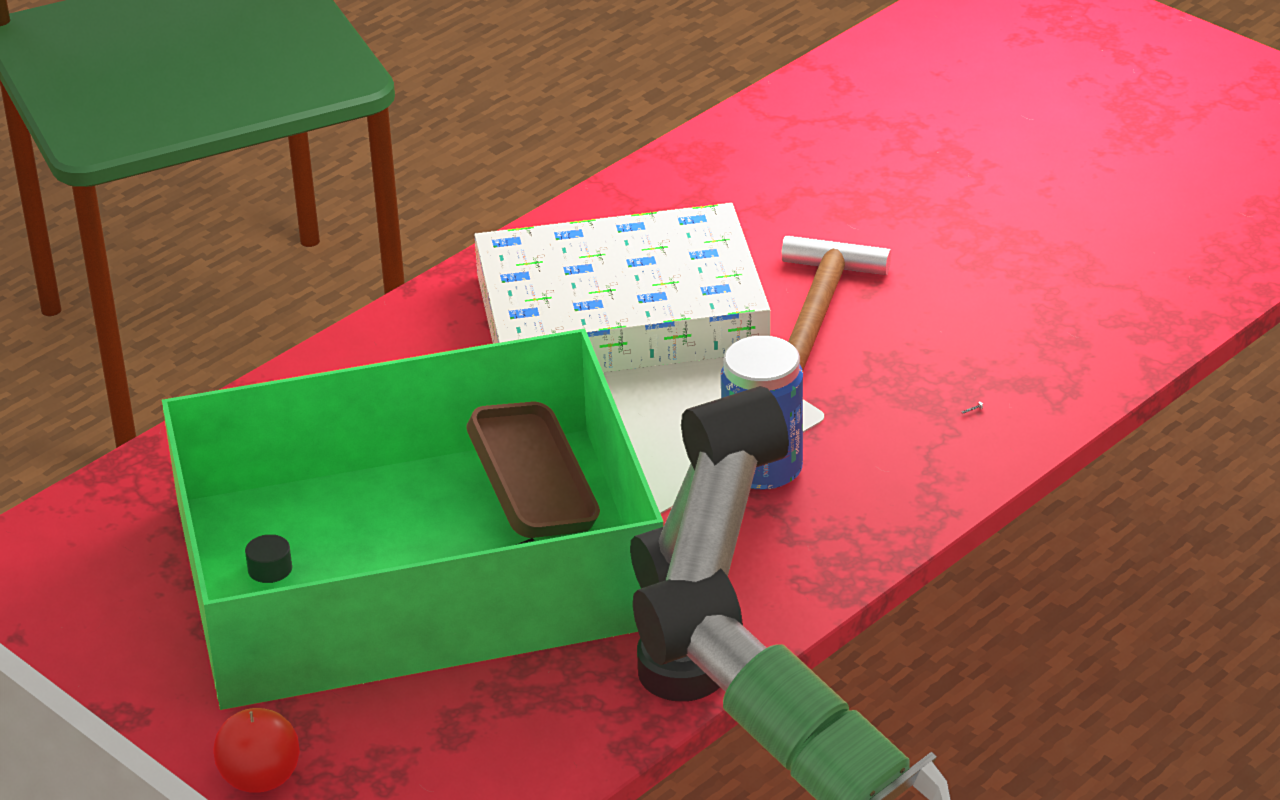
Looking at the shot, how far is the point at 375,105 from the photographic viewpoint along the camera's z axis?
379.7 cm

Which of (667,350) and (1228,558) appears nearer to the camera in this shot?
(667,350)

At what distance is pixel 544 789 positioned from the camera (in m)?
2.559

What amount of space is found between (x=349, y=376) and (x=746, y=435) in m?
0.600

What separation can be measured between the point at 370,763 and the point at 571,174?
6.561 ft

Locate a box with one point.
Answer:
(627, 285)

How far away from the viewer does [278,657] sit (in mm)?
2628

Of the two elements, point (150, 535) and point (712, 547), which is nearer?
point (712, 547)

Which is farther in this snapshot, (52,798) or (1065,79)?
(1065,79)

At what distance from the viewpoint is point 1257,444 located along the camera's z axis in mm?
3919

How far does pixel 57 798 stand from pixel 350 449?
49.2cm

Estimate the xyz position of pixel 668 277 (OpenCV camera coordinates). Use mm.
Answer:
(29, -123, 3062)

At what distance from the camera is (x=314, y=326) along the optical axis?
4.193 m

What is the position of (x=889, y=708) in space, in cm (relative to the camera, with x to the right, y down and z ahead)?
(28.9, 35.8, 354.4)

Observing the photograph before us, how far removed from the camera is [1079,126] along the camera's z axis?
3.366 m

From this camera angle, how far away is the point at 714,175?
331.0cm

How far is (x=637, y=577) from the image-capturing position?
8.541ft

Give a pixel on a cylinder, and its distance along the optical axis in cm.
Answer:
(268, 558), 276.5 cm

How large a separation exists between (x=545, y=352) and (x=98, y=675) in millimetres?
518
